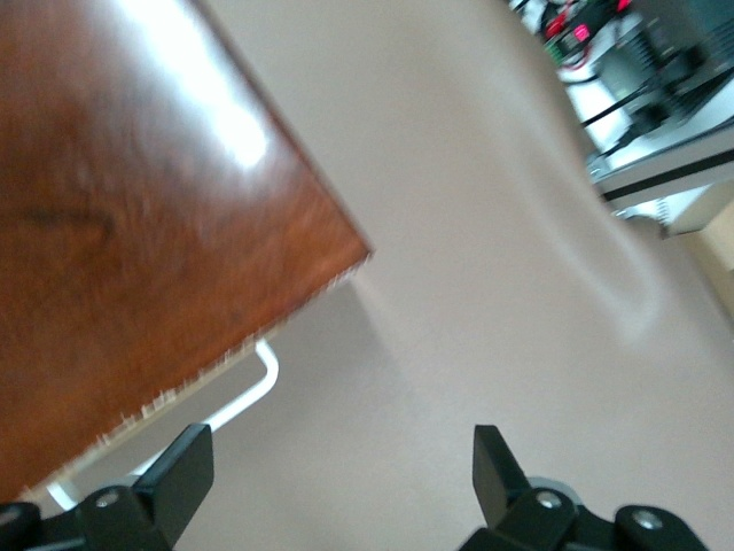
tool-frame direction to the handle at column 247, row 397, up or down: Down.
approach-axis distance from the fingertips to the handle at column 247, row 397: 28.7 centimetres.
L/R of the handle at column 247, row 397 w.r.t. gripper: Left.
